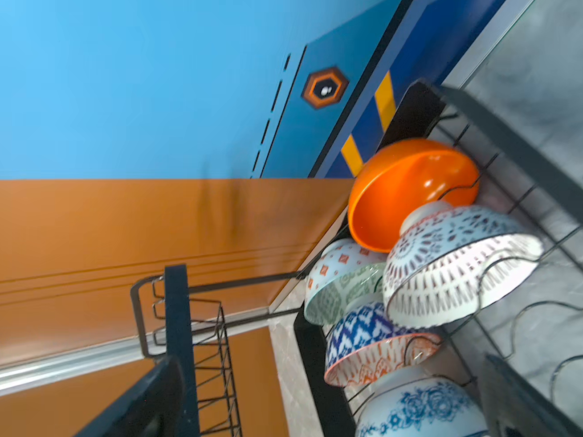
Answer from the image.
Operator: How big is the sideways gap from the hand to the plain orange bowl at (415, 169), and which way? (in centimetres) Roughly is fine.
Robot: right by 8 centimetres
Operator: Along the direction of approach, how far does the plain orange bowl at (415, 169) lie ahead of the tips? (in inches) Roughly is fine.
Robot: 7 inches
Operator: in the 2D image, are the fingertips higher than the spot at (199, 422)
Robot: yes
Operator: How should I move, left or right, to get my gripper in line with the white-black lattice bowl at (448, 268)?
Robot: right
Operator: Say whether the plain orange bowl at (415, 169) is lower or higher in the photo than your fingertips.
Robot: higher
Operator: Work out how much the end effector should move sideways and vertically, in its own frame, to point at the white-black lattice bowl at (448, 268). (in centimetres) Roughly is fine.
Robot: right by 11 centimetres / down by 8 centimetres
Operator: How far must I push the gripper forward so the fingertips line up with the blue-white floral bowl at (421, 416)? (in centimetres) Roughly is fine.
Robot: 7 centimetres
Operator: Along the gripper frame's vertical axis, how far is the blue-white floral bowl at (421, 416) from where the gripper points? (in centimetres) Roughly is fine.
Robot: down by 14 centimetres
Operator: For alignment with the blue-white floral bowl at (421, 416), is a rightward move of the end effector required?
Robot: yes
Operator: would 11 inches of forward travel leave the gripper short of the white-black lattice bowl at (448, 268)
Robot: no
